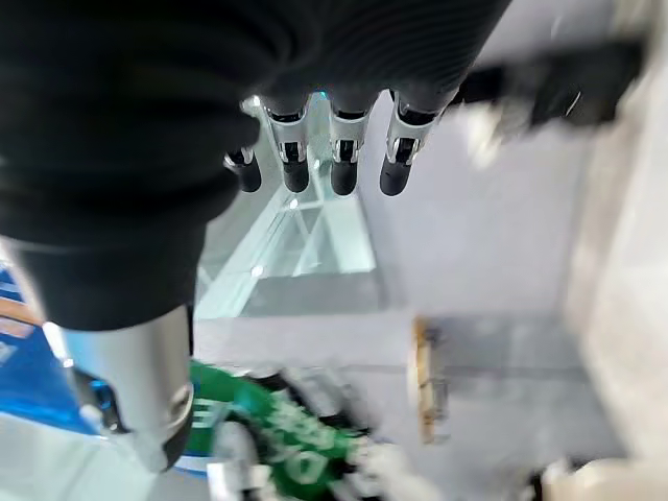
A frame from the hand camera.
Query: what is distance of the point at x=394, y=41 to the camera
Result: I'd estimate 7.5 cm.
Query: The point at x=306, y=177 to the point at x=394, y=41, how far?
Result: Somewhere around 11.4 cm.
Query: How far into the scene is the point at x=419, y=87, counting from the camera?
Result: 9.3 cm or so.
Query: please estimate depth for the point at x=223, y=146
Result: It's roughly 6.7 cm from the lens.
Query: what is the distance from camera to the point at x=306, y=177 minus the distance to the point at x=84, y=408
Result: Close to 8.9 cm.
